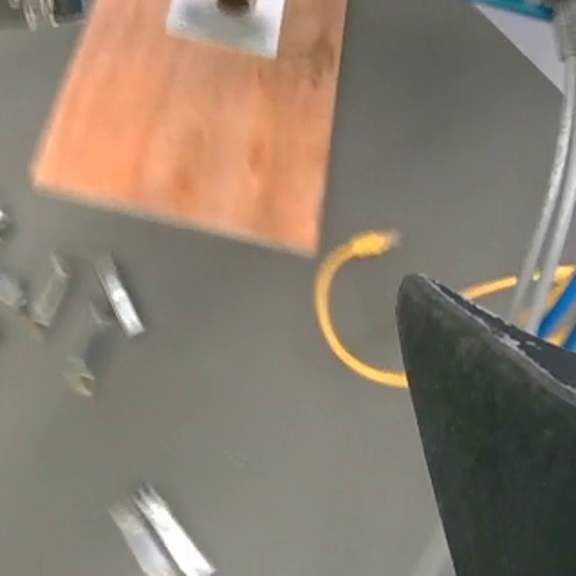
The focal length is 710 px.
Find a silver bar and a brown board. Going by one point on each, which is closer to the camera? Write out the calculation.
Silver bar: pixel (177, 544), depth ≈ 43.8 cm
Brown board: pixel (170, 129), depth ≈ 56.7 cm
Compare the depths: 43.8 < 56.7
Closer: silver bar
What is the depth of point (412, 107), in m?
0.626
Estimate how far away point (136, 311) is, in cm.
50.5
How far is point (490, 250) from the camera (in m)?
0.573
